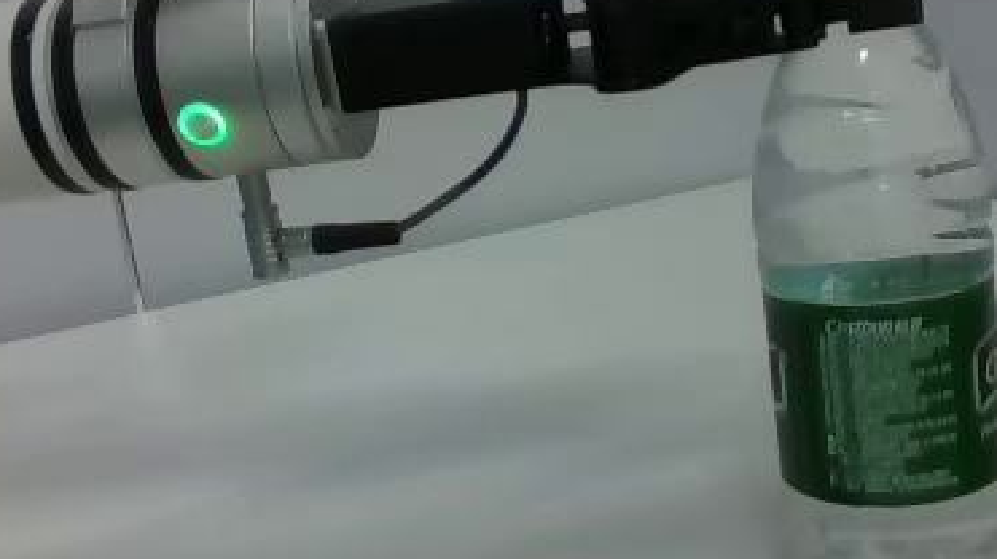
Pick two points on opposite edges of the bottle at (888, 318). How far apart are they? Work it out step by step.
True span ≈ 5.5 cm
Edge pixels: (770, 325), (993, 312)
Span in pixels = √((993 − 770)² + (325 − 312)²) = 223 px
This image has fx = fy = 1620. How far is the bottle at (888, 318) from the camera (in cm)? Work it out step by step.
Depth = focal length × true span ÷ span in pixels = 1620 × 5.5 ÷ 223 = 40.0 cm
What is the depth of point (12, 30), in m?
0.445
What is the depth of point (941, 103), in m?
0.398
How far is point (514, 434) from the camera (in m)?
0.570
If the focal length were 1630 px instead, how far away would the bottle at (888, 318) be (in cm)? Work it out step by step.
Depth = focal length × true span ÷ span in pixels = 1630 × 5.5 ÷ 223 = 40.2 cm
